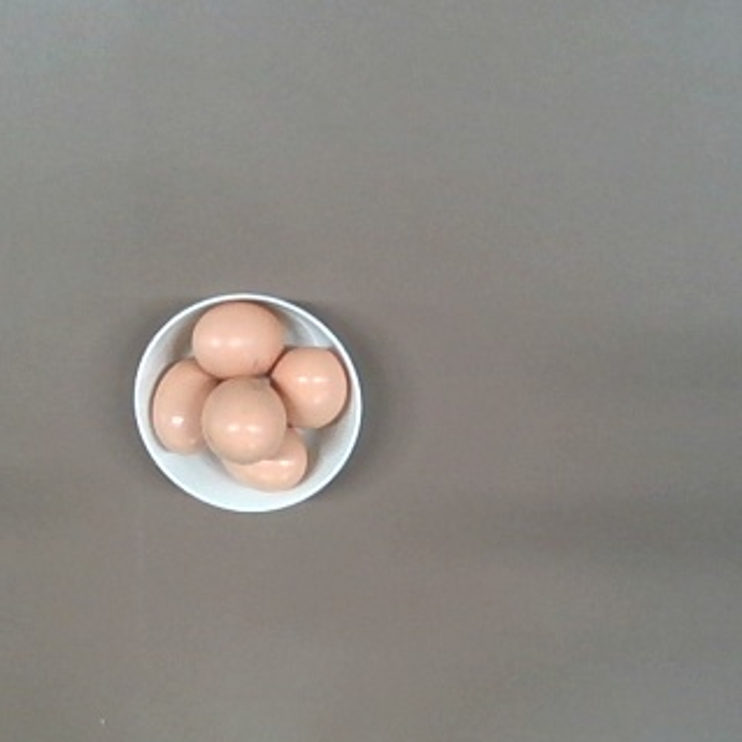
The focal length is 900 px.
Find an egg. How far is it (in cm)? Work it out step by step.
Pixel: (240, 336)
Opposite edges: (191, 343), (282, 335)
Apparent size = sqrt((282 - 191)^2 + (343 - 335)^2) = 91 px
Real size: about 4.7 cm
Depth = focal length * real size / apparent size = 900 * 4.7 / 91 = 46.5 cm
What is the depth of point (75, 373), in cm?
52.2
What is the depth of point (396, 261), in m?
0.49
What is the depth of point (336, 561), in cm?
55.8
